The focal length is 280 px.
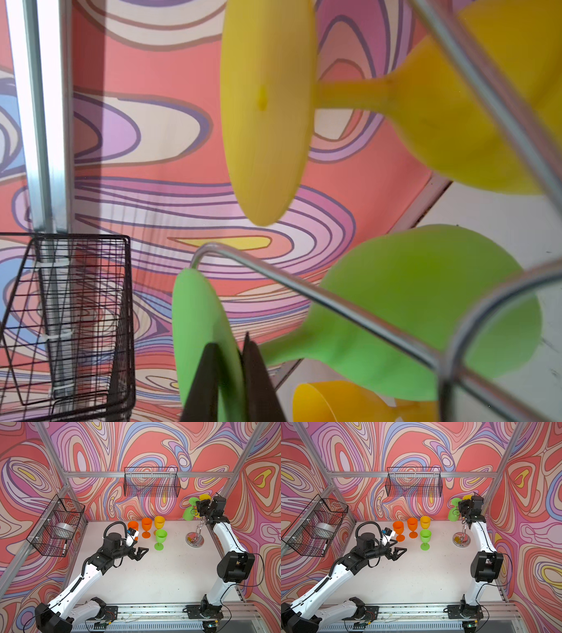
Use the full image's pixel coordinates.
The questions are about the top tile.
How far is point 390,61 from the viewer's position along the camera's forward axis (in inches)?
11.93

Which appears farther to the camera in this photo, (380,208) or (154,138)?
(380,208)

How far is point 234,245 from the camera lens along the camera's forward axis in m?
0.400

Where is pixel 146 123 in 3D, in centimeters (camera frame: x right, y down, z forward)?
(-13.2, -8.0, 24.8)

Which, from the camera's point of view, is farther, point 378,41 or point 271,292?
point 271,292

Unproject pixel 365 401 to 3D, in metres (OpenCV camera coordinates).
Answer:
(0.087, 0.191, 0.330)

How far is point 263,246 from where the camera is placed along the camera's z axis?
1.379 ft

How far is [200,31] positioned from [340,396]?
0.364 meters

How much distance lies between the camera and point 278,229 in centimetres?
40.7

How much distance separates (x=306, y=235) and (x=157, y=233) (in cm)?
22.0

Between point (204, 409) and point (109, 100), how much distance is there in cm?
25.1

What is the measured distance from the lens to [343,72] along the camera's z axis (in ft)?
0.958

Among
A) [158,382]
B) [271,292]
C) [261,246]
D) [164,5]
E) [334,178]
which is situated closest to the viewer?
[164,5]

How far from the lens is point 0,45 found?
0.170 meters

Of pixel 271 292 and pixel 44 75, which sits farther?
pixel 271 292

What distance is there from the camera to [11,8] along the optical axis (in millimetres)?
134

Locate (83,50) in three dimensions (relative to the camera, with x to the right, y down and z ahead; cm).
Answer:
(-15.9, -12.2, 19.3)

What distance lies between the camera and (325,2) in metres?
0.244

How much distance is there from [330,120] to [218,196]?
154 millimetres

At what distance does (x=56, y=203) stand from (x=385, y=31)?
34.1 centimetres

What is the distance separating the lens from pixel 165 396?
639mm

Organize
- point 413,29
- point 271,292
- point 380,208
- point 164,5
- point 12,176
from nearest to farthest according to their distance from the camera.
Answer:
point 164,5 → point 12,176 → point 413,29 → point 380,208 → point 271,292

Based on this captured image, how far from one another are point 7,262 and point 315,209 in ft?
1.326
